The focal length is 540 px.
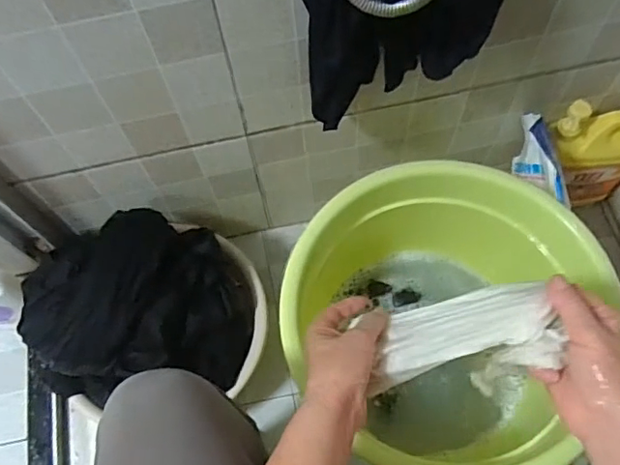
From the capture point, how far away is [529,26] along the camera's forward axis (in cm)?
65.8

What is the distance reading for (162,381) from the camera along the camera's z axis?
16.54 inches

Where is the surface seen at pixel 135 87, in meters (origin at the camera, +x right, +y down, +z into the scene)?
(-0.196, -0.162, 0.606)

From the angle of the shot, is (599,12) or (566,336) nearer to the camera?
(566,336)

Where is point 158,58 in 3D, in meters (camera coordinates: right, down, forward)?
(-0.161, -0.182, 0.572)

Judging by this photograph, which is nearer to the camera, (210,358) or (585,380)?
(585,380)

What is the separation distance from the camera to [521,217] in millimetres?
641

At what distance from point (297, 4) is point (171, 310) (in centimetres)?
40.0

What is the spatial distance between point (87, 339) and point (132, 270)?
0.107m

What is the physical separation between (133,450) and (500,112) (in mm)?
675

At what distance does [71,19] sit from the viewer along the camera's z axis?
516 millimetres

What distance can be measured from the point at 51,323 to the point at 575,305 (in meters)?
0.583

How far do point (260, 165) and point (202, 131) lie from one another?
0.396 ft

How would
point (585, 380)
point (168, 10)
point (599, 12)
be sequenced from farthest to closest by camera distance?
point (599, 12) → point (168, 10) → point (585, 380)

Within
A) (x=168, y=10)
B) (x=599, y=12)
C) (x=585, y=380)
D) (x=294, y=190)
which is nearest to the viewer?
(x=585, y=380)

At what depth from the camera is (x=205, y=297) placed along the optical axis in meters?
0.740

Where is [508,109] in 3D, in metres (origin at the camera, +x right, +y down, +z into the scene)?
(0.292, -0.180, 0.815)

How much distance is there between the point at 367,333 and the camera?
469mm

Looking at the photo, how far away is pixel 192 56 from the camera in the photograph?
579 millimetres

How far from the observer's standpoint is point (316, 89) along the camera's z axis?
1.929ft

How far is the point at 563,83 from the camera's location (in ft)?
2.562

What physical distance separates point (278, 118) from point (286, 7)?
0.568 ft

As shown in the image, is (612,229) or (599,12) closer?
(599,12)
